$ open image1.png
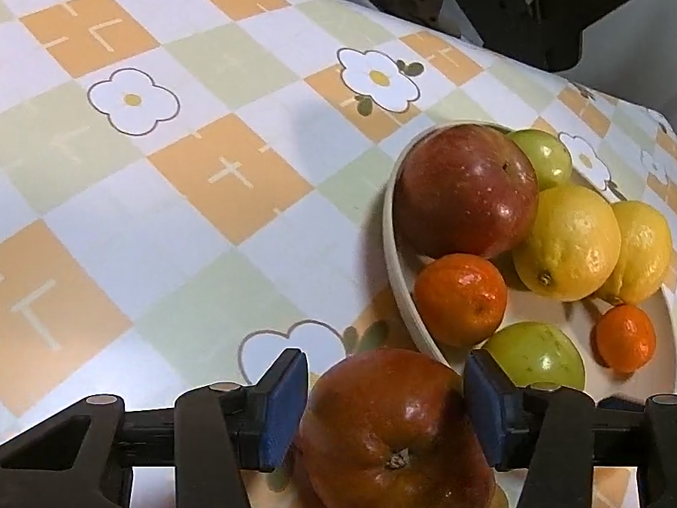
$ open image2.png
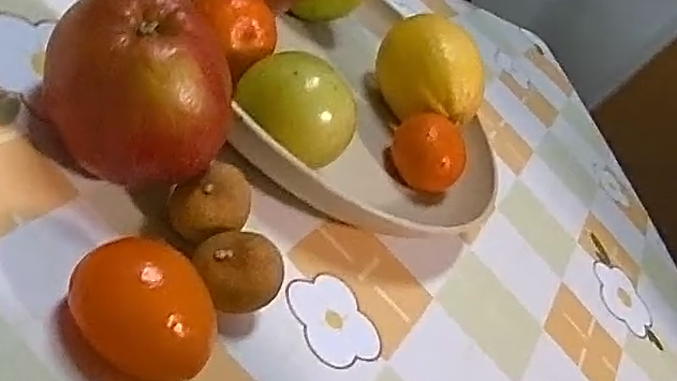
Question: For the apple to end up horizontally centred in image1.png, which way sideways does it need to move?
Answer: left

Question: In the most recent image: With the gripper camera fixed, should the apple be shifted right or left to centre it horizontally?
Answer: right

